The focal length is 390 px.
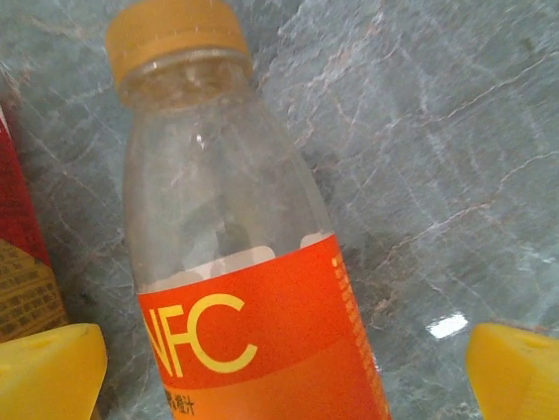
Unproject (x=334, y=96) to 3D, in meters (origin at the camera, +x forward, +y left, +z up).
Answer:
(0.137, -0.020, 0.041)

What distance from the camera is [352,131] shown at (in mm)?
138

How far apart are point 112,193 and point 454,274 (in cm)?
13.0

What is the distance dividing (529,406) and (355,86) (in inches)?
4.13

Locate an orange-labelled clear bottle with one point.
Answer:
(211, 199)

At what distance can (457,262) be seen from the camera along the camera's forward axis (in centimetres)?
14.0

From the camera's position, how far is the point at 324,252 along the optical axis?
0.097m

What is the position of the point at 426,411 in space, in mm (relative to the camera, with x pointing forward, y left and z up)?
(146, -55, -75)

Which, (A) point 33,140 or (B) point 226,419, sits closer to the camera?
(B) point 226,419

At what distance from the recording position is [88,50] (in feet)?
0.458

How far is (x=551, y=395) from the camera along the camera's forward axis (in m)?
0.067

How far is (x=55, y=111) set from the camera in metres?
0.142

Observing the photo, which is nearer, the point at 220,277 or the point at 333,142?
the point at 220,277

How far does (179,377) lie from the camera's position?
0.301ft

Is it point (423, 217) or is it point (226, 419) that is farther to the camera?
point (423, 217)

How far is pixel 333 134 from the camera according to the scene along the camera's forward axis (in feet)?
0.454

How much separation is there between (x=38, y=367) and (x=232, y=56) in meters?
0.084

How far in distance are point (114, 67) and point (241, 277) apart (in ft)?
0.222
